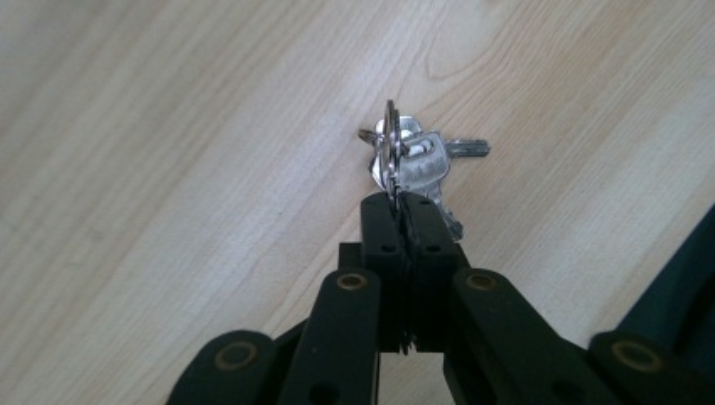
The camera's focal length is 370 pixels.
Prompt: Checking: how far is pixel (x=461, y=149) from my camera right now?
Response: Around 15.3 cm.

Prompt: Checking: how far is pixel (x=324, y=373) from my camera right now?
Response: Around 5.1 cm.

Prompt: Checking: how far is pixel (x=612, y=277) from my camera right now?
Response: Around 15.2 cm.

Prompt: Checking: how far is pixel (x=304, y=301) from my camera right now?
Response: Around 15.5 cm.

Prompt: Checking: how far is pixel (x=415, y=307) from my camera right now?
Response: Around 8.0 cm.

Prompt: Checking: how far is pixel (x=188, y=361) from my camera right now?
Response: Around 15.5 cm.

